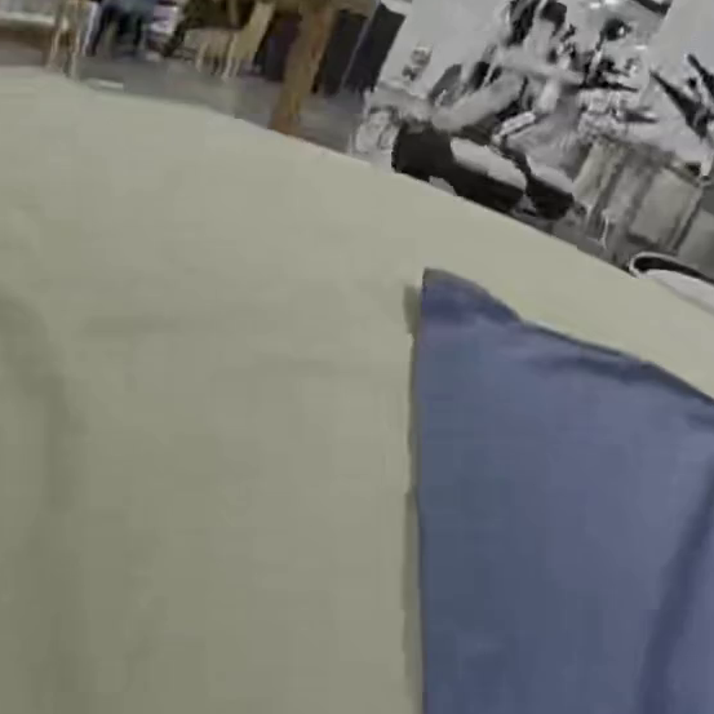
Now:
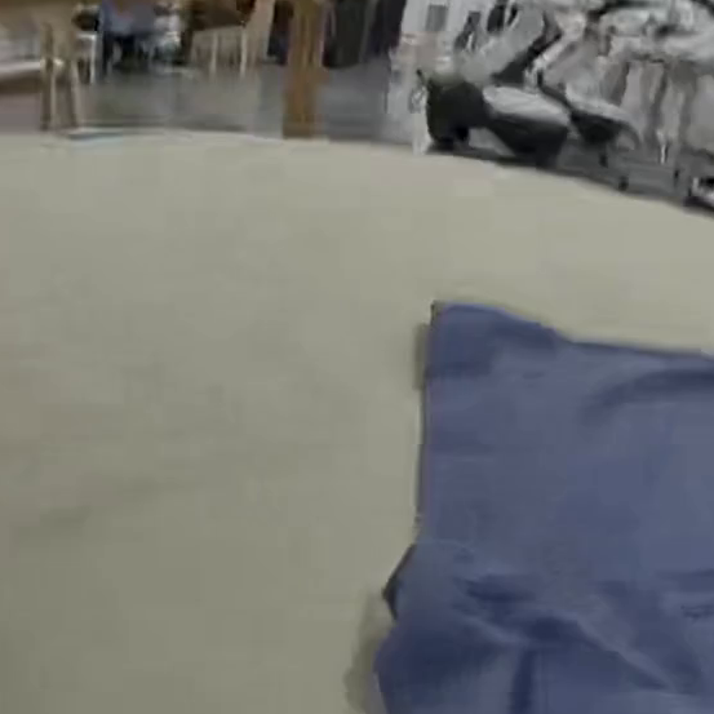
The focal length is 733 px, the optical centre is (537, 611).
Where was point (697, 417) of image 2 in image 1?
[609, 384]
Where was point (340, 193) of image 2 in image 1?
[338, 185]
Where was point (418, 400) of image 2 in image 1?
[410, 340]
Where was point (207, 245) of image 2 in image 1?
[235, 193]
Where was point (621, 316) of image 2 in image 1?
[557, 319]
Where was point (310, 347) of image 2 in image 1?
[323, 275]
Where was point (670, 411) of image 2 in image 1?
[589, 375]
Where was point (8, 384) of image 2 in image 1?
[88, 235]
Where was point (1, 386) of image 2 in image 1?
[83, 235]
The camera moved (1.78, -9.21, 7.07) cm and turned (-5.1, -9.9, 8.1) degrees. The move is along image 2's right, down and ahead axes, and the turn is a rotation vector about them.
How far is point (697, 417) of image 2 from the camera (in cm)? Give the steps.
Match in image 1: (609, 384)
Lens distortion: too large to triangulate
Depth by eye ~ 32.2 cm
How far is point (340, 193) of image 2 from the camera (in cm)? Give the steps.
Match in image 1: (338, 185)
Lens distortion: too large to triangulate
Depth by eye ~ 52.4 cm
